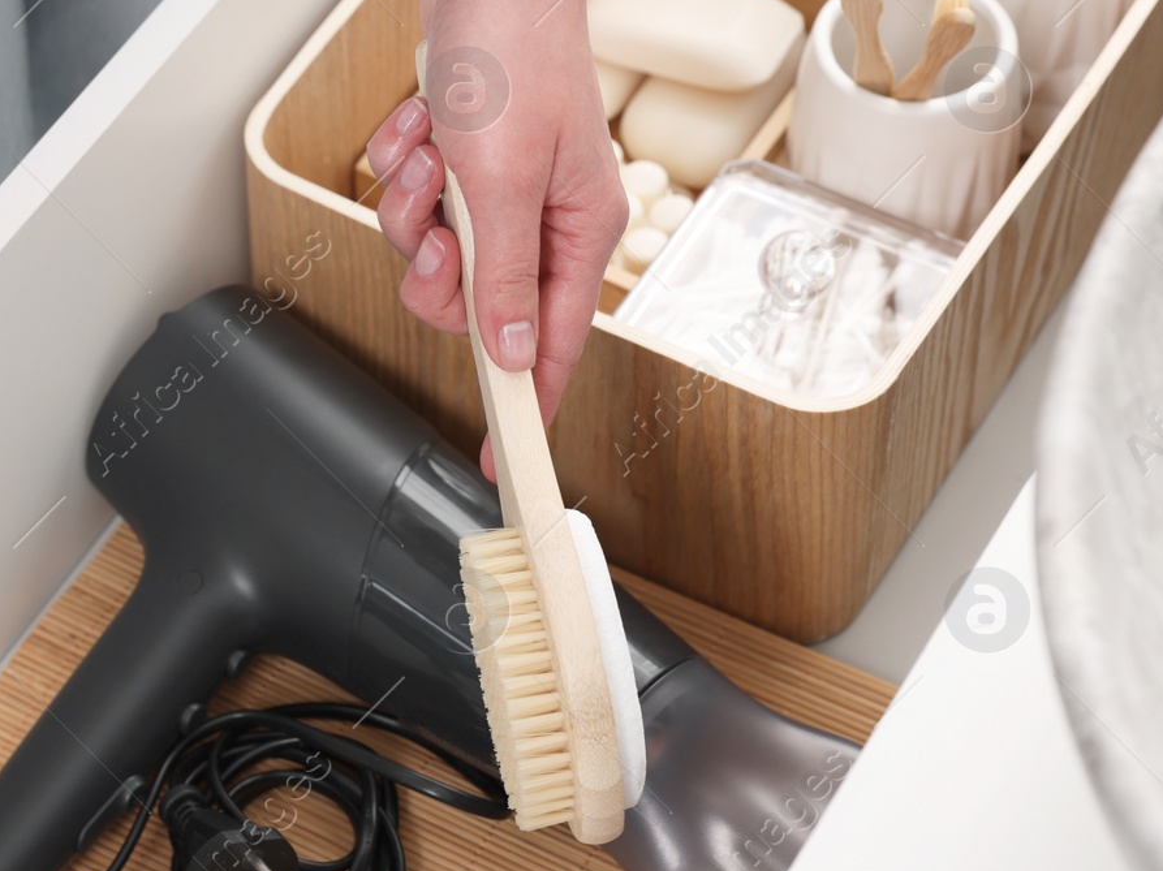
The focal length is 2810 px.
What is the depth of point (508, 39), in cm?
78.4
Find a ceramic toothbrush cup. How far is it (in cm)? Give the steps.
Pixel: (912, 134)
Opposite edges: (801, 61), (1016, 159)
Span in pixels = √((1016 - 801)² + (159 - 61)²) = 236 px
Real span ≈ 7.3 cm
Depth = focal length × real span / span in pixels = 2810 × 7.3 / 236 = 86.9 cm
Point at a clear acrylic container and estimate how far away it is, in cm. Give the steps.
Pixel: (789, 284)
Opposite edges: (640, 284), (939, 284)
Span in pixels = 939 - 640 = 299 px
Real span ≈ 9.3 cm
Depth = focal length × real span / span in pixels = 2810 × 9.3 / 299 = 87.4 cm
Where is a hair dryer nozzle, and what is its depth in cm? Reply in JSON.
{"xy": [723, 811], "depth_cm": 77.4}
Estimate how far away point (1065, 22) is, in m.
0.88
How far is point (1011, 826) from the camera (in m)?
0.60
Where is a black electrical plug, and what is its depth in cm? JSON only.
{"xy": [227, 869], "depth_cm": 78.7}
